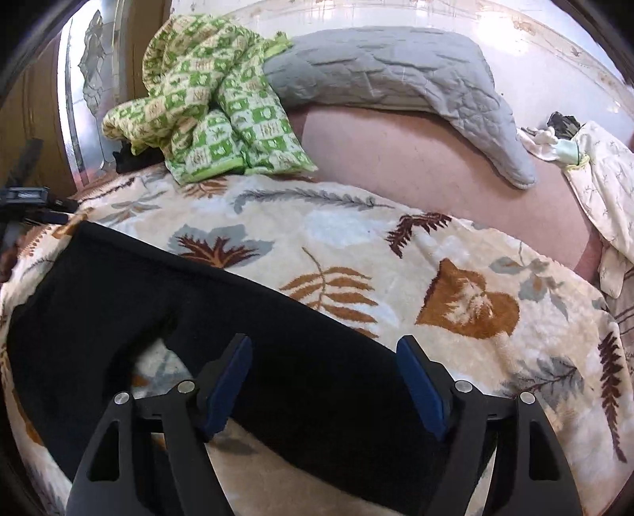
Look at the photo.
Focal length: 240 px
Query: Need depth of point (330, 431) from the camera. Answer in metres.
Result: Approximately 0.133 m.
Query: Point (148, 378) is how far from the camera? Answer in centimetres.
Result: Depth: 15.3 cm.
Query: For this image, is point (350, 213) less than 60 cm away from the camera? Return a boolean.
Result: True
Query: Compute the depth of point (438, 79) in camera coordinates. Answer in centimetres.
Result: Roughly 25.3 cm.
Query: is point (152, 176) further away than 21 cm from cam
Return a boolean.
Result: True
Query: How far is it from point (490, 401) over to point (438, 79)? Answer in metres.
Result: Best guess: 0.408 m.
